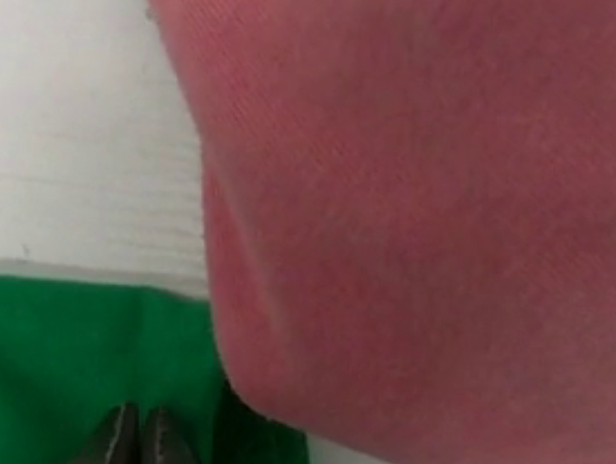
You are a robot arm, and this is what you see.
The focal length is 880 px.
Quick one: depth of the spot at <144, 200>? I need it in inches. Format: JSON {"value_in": 6.2}
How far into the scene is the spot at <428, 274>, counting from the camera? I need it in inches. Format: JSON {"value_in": 3.4}
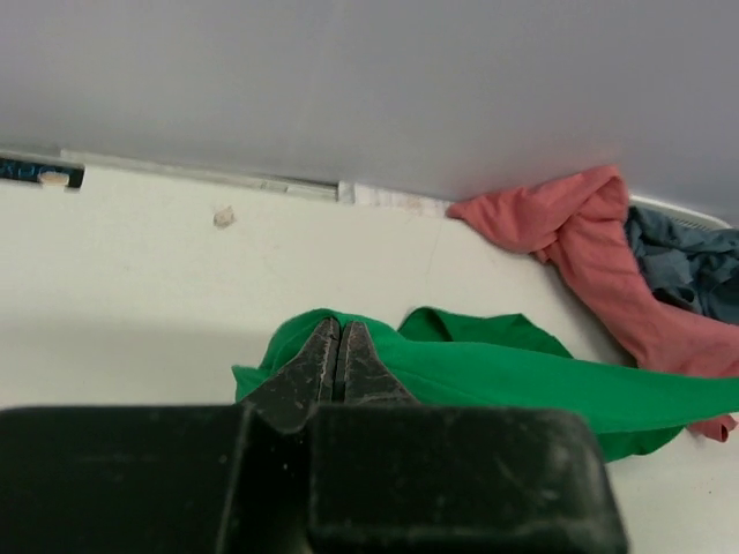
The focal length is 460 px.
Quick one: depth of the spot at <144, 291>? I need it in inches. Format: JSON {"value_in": 18.1}
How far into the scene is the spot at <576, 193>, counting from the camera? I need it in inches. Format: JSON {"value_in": 25.4}
